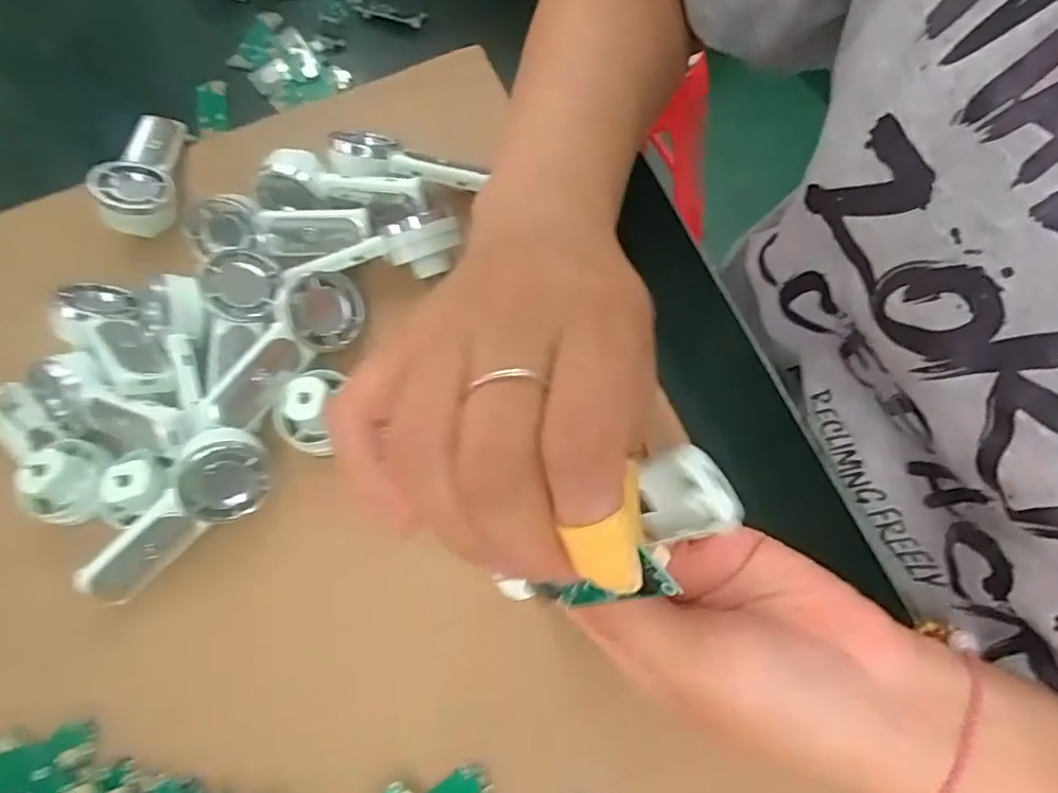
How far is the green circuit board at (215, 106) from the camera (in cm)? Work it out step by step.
Endpoints: (210, 80), (215, 132)
True size ≈ 3.4 cm
Apparent size = √((215 − 210)² + (132 − 80)²) = 52 px
Focal length ≈ 620 px
Distance = focal length × true size / apparent size = 620 × 3.4 / 52 = 40.5 cm
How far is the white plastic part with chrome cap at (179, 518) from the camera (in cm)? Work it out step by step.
Endpoints: (253, 434), (108, 603)
True size ≈ 10.0 cm
Apparent size = √((253 − 108)² + (603 − 434)²) = 223 px
Distance = focal length × true size / apparent size = 620 × 10.0 / 223 = 27.8 cm
